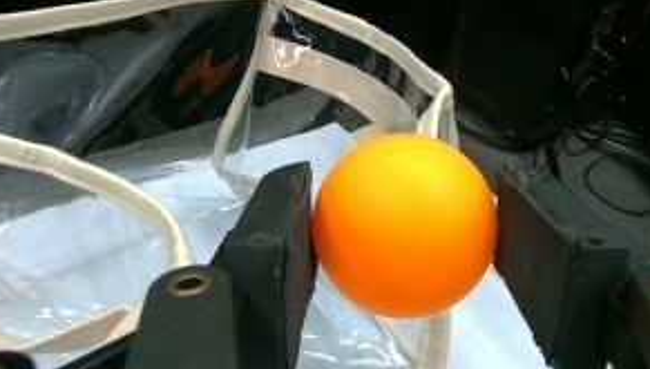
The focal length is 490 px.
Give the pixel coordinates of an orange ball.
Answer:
(403,226)

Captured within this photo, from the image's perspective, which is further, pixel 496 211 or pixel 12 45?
pixel 12 45

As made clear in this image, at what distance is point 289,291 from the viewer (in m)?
0.075

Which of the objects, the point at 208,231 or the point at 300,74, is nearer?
the point at 300,74

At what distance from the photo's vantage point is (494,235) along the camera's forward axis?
9.4cm

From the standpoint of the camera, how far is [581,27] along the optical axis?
4.771ft

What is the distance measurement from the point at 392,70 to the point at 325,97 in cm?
11.0

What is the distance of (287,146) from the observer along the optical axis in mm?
493

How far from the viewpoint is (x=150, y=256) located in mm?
383

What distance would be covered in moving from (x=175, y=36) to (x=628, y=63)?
1.822 m

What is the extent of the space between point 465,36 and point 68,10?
1440 millimetres

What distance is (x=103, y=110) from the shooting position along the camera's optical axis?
0.969ft

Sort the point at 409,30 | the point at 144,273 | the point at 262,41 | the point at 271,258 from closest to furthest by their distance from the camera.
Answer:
the point at 271,258, the point at 262,41, the point at 144,273, the point at 409,30

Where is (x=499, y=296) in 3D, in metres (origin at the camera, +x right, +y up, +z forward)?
(0.139, -0.089, 0.377)

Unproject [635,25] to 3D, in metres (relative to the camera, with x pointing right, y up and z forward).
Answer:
(1.075, 0.550, 1.578)

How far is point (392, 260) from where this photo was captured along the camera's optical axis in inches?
3.38

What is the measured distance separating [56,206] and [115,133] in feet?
0.463

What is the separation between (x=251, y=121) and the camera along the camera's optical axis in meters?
0.371
